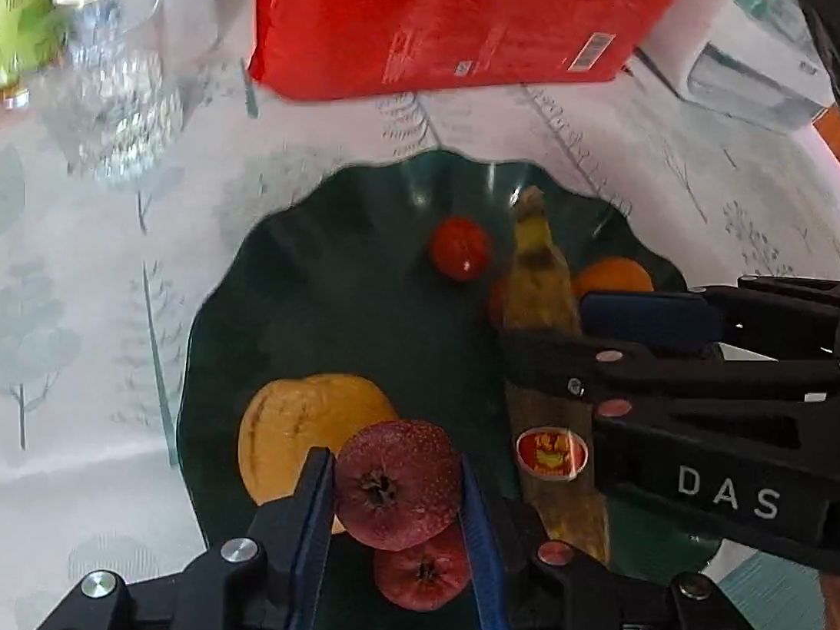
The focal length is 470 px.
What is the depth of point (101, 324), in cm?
19.0
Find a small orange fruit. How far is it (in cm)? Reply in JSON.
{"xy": [612, 273], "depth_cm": 18.9}
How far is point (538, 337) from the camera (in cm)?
13.8
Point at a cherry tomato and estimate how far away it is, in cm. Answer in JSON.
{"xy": [459, 248], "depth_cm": 19.9}
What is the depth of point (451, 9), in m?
0.201
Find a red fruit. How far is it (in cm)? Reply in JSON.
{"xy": [399, 470], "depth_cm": 10.9}
